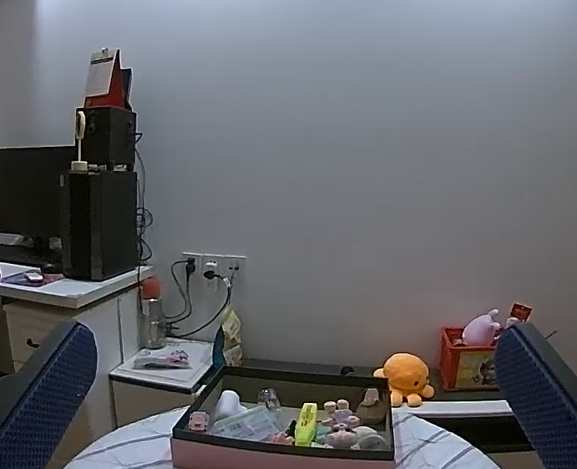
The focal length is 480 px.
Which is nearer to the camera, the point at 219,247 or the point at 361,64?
the point at 361,64

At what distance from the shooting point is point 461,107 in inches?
62.34

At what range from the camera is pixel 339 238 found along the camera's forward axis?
1697mm

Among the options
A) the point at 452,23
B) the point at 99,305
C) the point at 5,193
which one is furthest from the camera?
the point at 5,193

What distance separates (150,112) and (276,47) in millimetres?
552

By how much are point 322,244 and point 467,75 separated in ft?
2.645

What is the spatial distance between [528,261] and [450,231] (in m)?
0.325

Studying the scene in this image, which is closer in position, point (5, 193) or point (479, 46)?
point (479, 46)

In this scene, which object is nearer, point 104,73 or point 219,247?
point 104,73

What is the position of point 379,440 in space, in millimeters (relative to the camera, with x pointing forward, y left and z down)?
(567, -115, 266)

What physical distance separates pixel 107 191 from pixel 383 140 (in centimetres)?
97.1

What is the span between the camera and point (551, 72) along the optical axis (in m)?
1.512

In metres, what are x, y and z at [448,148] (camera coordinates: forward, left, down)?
(1.605, -0.566, -0.296)

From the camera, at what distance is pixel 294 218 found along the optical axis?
1716 mm

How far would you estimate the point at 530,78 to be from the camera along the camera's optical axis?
152.8cm

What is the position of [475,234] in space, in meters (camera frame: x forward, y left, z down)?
(1.619, -0.664, 0.007)

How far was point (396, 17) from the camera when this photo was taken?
62.46 inches

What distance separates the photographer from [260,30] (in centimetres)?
167.0

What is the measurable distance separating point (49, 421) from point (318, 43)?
5.646ft

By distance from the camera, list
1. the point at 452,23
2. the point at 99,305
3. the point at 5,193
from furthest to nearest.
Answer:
1. the point at 5,193
2. the point at 452,23
3. the point at 99,305

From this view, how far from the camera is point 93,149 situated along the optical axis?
1519mm

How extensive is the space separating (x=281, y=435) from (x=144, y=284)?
4.041 ft

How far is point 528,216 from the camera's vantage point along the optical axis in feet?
5.186
